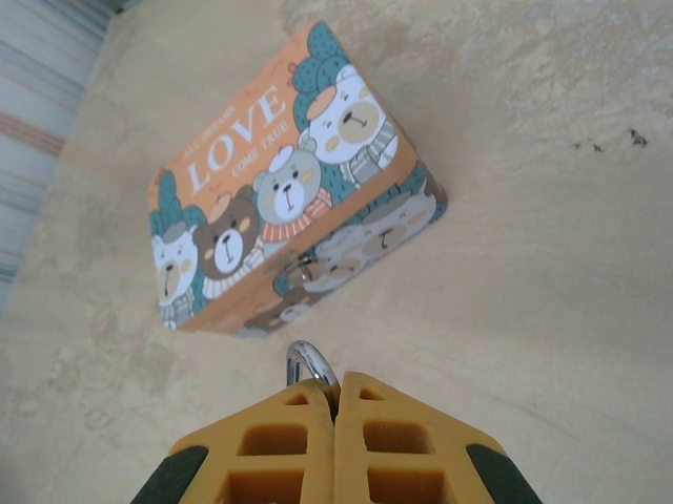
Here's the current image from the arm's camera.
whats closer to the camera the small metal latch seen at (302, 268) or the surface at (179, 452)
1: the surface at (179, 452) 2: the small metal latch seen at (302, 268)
1

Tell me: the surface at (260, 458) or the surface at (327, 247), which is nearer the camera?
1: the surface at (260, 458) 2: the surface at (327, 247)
1

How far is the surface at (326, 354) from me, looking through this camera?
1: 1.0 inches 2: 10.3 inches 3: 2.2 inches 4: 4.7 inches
2

